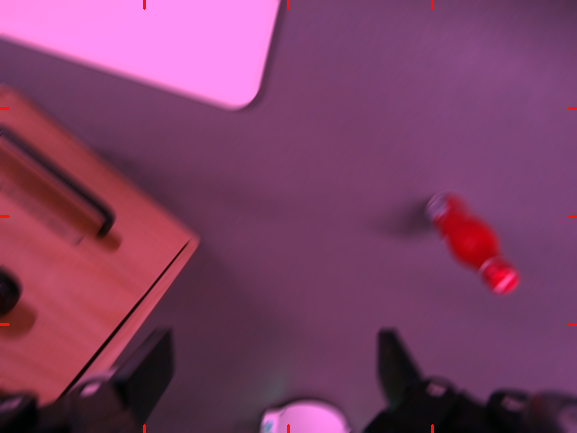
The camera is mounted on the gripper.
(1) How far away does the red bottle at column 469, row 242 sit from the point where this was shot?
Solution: 385 millimeters.
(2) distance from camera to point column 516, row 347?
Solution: 598 millimeters.
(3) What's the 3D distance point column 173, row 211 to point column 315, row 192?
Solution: 223 millimeters.
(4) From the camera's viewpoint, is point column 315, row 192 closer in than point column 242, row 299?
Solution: Yes.
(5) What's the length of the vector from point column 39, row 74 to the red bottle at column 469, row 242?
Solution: 595 millimeters.
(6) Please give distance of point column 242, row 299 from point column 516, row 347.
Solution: 481 millimeters.
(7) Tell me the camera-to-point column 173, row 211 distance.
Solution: 542 millimeters.
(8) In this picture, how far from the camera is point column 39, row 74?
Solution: 472 millimeters.
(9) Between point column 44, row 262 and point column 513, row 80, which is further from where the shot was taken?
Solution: Point column 513, row 80.
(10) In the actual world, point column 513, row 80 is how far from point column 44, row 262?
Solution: 572 millimeters.
